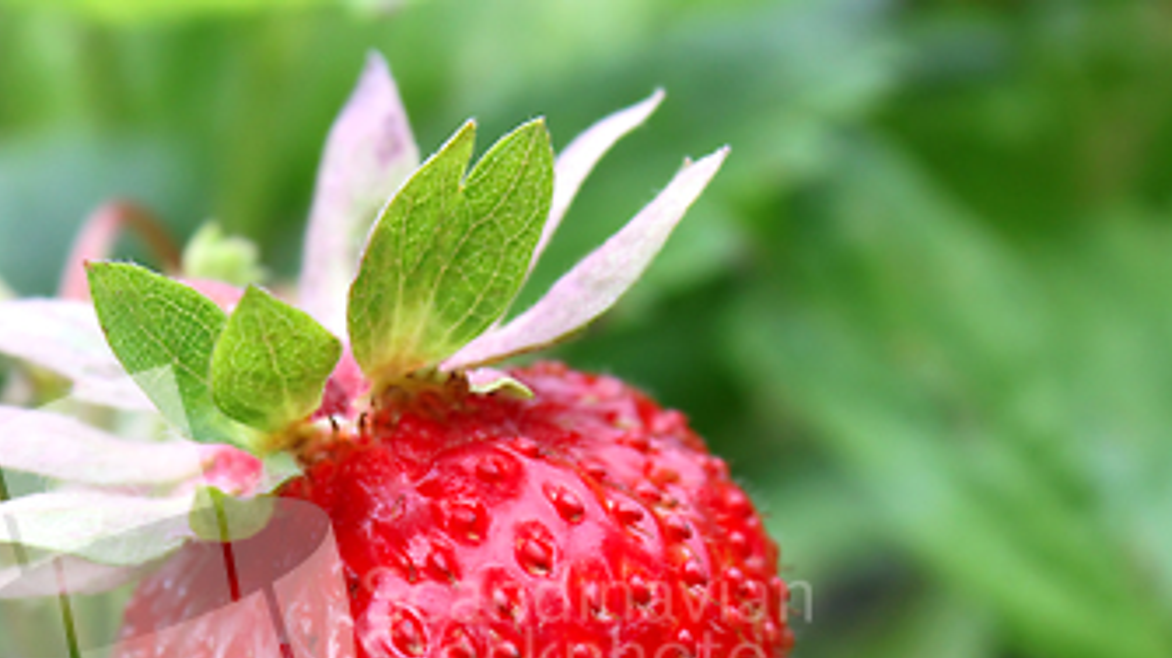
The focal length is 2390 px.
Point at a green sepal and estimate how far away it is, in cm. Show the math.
Location: (449, 253)
Edges: (365, 372), (544, 124)
Span in pixels = √((544 − 365)² + (372 − 124)²) = 306 px
Physical span ≈ 1.3 cm
Distance = focal length × physical span ÷ span in pixels = 2390 × 1.3 ÷ 306 = 10.2 cm
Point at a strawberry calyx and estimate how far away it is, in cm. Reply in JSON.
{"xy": [316, 330], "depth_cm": 10.4}
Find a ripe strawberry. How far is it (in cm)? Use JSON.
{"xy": [453, 565], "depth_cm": 10.8}
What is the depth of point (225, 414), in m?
0.107
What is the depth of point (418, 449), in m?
0.111
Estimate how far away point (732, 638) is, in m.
0.111
